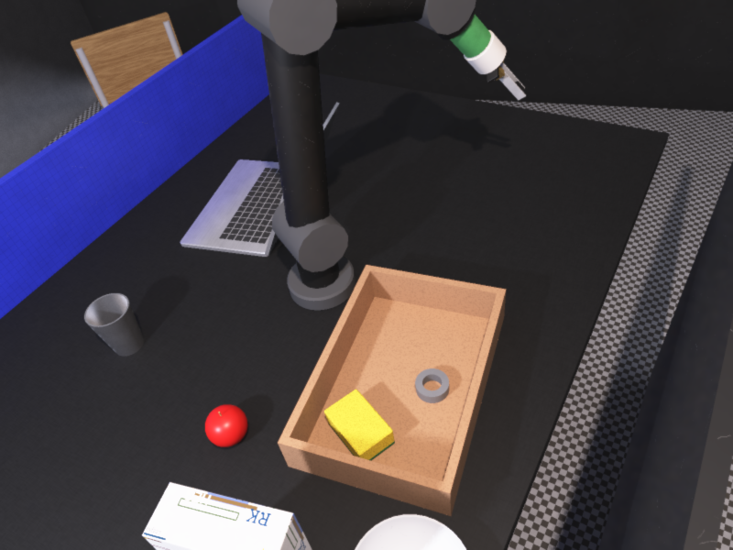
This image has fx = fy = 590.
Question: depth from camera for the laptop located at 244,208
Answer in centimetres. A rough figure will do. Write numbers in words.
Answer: One hundred thirty-eight centimetres.

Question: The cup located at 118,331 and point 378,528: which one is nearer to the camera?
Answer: Point 378,528.

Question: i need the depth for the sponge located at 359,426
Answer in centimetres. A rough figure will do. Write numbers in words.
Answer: Ninety-one centimetres.

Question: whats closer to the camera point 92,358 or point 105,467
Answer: Point 105,467.

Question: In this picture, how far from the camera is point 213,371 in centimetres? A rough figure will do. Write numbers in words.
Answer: One hundred eight centimetres.

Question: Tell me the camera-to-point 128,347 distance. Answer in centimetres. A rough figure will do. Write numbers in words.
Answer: One hundred eleven centimetres.

